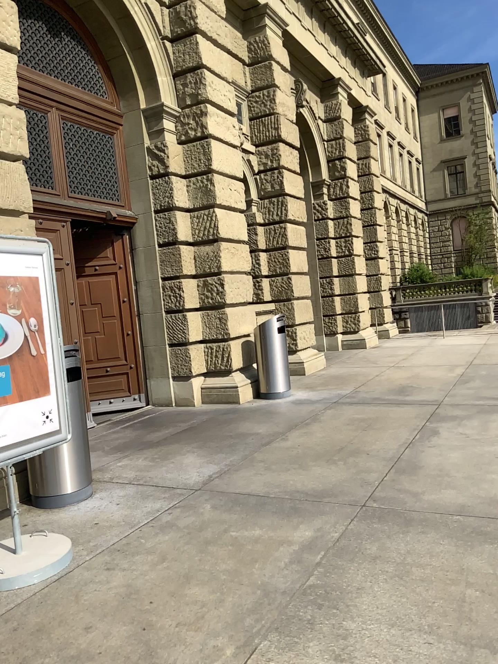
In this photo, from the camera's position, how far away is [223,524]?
147 inches

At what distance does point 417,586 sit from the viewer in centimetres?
280

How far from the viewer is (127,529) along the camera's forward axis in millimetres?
3795

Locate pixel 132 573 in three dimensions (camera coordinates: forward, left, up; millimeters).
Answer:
(3166, 662, -1422)

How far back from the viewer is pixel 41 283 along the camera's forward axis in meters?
3.58

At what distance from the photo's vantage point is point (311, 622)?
255 centimetres

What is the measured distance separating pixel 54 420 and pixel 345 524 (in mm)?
2037

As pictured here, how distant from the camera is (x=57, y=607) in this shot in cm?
287

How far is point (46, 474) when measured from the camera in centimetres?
434

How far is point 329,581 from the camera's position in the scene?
2912 mm

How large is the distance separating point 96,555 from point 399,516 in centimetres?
195

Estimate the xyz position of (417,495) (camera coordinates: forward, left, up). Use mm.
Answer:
(3883, -1192, -1198)

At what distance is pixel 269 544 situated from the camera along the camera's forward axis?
3365 mm

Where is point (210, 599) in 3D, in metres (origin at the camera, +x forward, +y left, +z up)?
(2.82, 0.19, -1.40)
